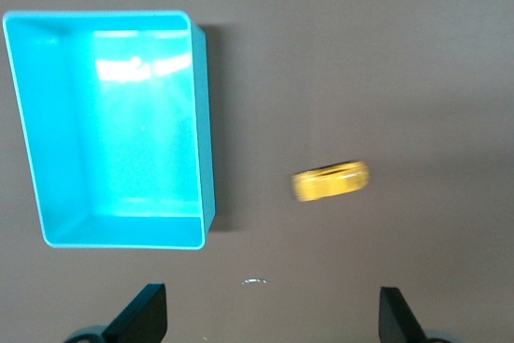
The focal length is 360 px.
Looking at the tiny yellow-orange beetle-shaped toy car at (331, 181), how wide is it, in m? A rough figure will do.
0.05 meters.

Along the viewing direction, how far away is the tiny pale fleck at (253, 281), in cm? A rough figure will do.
65 centimeters.

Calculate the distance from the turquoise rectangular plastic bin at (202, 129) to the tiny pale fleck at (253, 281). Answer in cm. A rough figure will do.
29 centimeters.

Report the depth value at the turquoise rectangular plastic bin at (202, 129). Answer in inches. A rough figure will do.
21 inches.

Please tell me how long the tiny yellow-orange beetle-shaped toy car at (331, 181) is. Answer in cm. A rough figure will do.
13 centimeters.

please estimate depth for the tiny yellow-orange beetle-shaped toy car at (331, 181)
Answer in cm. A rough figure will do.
59 centimeters.

